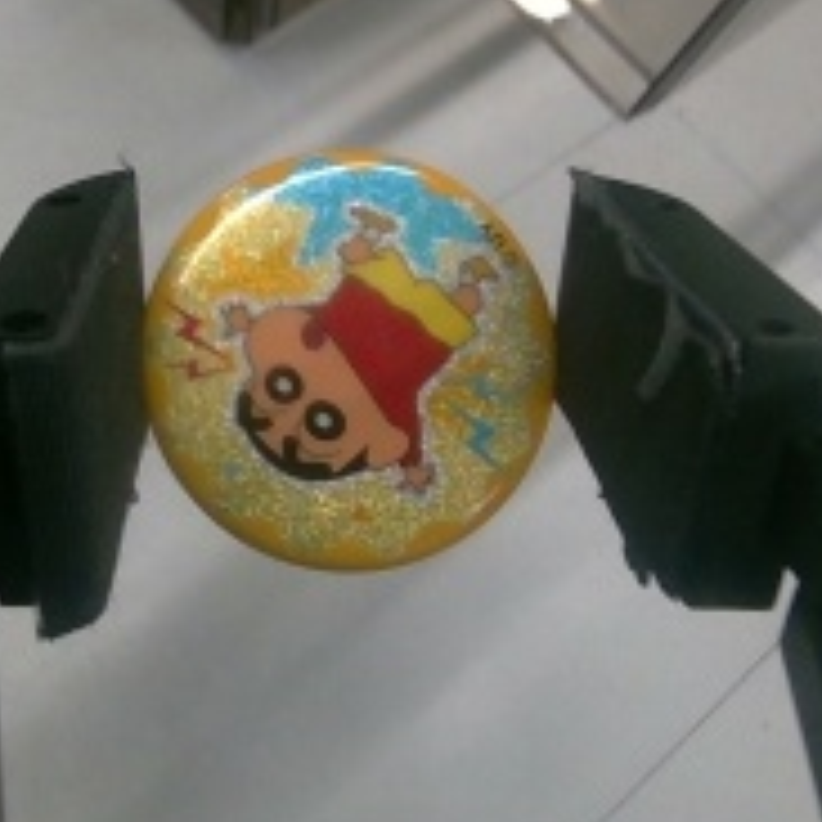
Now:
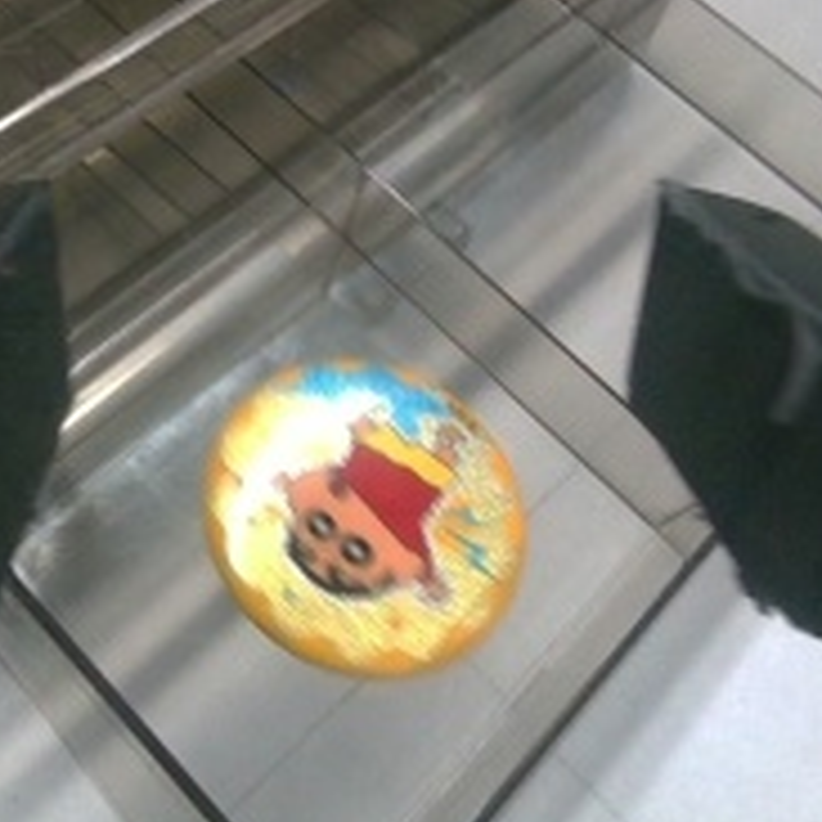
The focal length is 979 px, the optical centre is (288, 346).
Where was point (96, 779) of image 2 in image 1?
hidden
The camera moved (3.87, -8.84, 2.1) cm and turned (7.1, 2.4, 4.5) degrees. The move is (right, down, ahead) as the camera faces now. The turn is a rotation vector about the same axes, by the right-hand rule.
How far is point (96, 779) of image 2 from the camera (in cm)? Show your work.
Same point in image 1: hidden, so can't triangulate
Depth by eye ≈ 17.6 cm
